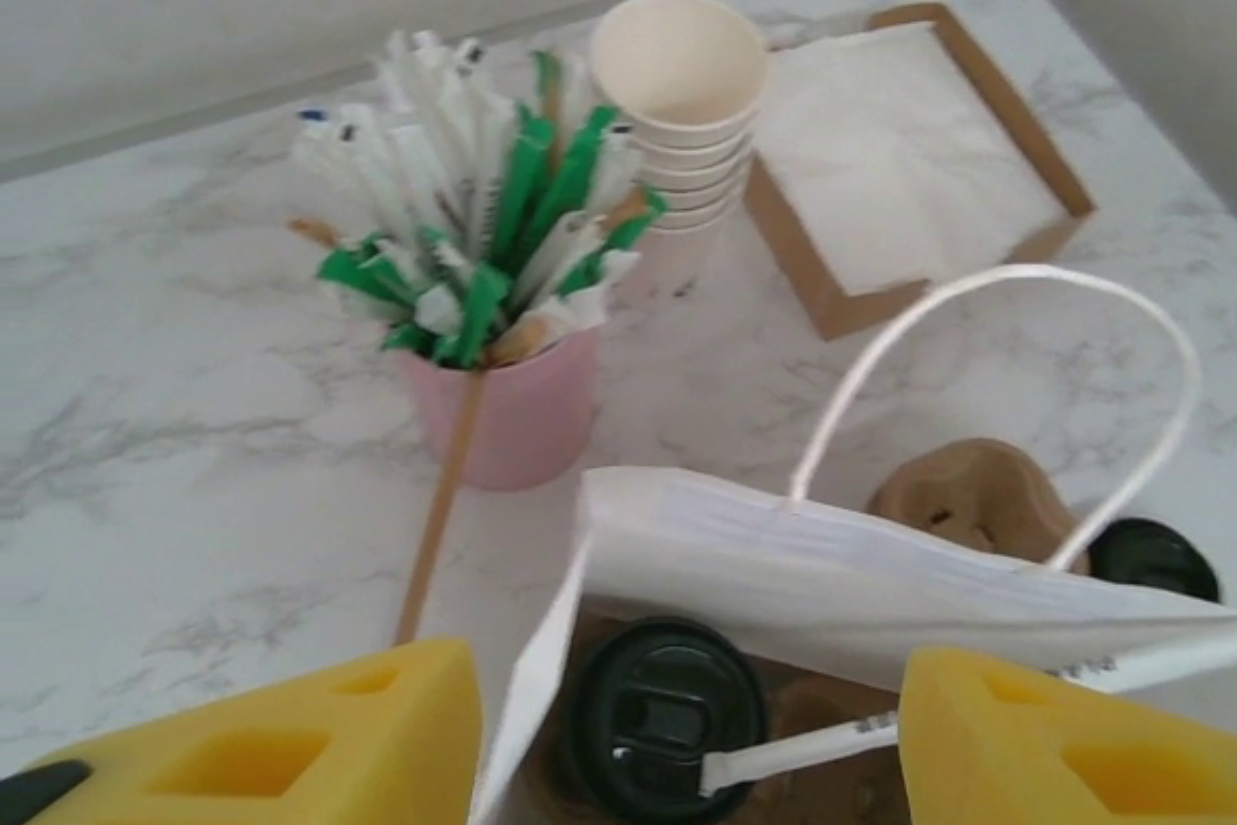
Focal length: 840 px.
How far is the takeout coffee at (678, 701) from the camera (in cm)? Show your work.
True size: about 8.2 cm
Endpoints: (620, 818), (713, 632)
Size in the image = sqrt((713 - 620)^2 + (818 - 632)^2) = 208 px
Depth = focal length * true size / size in the image = 840 * 8.2 / 208 = 33.1 cm
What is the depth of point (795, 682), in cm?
43.5
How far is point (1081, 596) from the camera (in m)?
0.251
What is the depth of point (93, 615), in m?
0.445
